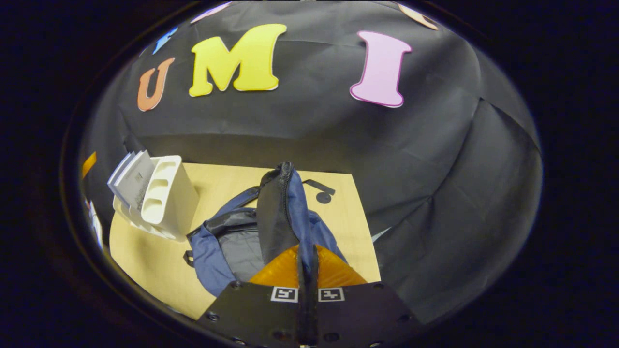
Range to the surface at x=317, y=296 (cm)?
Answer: Approximately 6.3 centimetres
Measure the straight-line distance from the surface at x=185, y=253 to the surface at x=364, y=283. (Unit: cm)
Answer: Approximately 49.9 centimetres
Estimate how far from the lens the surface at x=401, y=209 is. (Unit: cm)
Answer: Approximately 75.3 centimetres
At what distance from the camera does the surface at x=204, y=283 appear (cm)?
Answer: Approximately 27.0 centimetres
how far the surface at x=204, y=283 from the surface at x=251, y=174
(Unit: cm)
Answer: Approximately 49.6 centimetres
